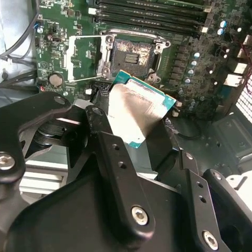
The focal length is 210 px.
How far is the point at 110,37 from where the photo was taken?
0.943ft

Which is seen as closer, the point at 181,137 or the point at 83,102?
the point at 83,102

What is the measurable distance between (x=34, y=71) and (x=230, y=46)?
30.0cm

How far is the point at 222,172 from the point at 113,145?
0.23 m

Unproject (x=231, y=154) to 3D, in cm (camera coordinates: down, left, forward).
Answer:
(3.8, -13.6, 27.3)

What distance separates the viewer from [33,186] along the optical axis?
0.822 ft

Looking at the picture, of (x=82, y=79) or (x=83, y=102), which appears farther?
(x=82, y=79)

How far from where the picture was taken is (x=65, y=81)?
1.087ft

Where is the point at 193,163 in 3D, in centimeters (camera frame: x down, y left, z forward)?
(2.0, -3.5, 11.2)

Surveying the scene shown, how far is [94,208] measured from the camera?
0.07m

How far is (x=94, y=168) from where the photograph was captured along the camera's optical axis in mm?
85

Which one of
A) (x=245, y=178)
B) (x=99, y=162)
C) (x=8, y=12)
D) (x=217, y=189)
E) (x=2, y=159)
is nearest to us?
(x=2, y=159)

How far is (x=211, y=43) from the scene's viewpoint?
0.30 m

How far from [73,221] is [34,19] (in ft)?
0.91

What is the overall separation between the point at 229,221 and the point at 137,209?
5.7cm

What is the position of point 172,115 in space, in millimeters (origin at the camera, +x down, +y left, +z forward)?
(-18, -80, 365)

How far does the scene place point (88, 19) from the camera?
0.916 ft

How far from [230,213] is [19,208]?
8.9 cm

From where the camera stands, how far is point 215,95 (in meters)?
0.35

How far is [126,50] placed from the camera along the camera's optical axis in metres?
0.30

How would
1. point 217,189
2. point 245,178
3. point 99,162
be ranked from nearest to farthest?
point 99,162
point 217,189
point 245,178

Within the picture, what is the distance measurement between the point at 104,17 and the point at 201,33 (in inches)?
5.29

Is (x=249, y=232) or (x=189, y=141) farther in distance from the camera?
(x=189, y=141)
